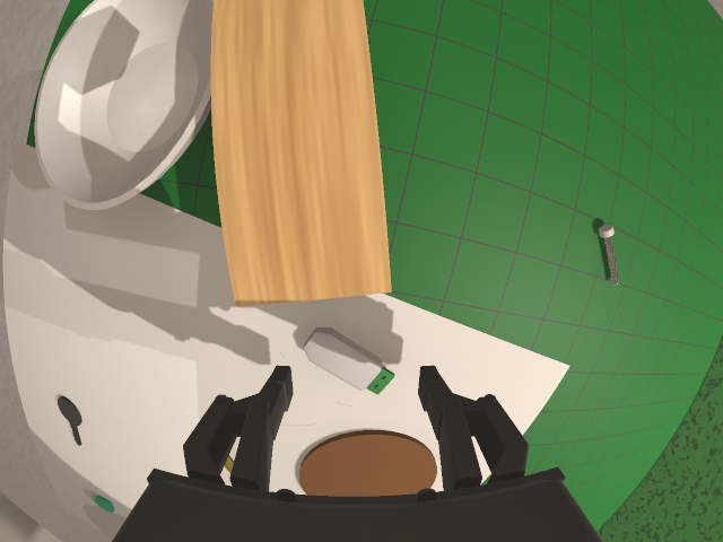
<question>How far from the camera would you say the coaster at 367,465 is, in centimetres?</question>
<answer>16.8 centimetres</answer>
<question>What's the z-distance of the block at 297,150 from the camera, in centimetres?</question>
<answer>7.9 centimetres</answer>
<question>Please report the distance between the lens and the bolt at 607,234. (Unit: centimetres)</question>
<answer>13.6 centimetres</answer>
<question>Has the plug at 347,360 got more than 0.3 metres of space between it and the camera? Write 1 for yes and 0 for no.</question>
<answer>0</answer>
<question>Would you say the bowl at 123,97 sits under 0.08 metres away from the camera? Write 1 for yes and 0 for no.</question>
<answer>0</answer>
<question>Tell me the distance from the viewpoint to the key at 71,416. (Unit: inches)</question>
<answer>6.2 inches</answer>
